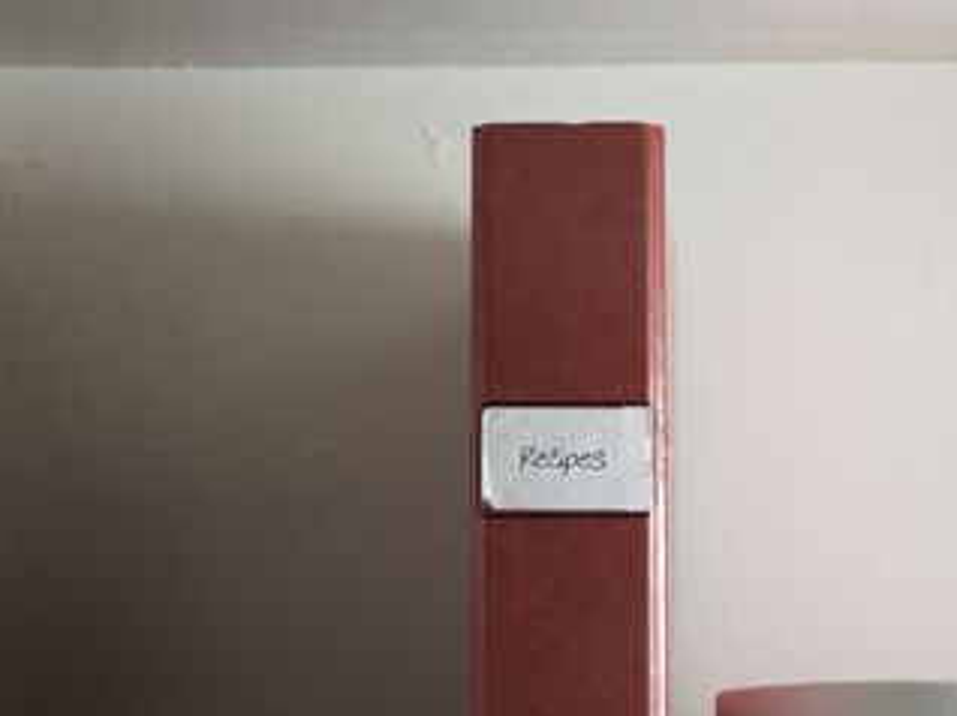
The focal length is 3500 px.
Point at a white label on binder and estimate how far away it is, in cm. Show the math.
Location: (567, 458)
Edge pixels: (483, 458), (651, 461)
Size in the image = sqrt((651 - 483)^2 + (461 - 458)^2) = 168 px
Actual size ≈ 6.3 cm
Distance from the camera = focal length * actual size / size in the image = 3500 * 6.3 / 168 = 131.2 cm
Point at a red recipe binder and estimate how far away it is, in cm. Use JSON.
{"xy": [570, 552], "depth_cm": 130.5}
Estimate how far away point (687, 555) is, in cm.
153.0
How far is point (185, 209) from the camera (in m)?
1.559
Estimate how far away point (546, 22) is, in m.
1.522
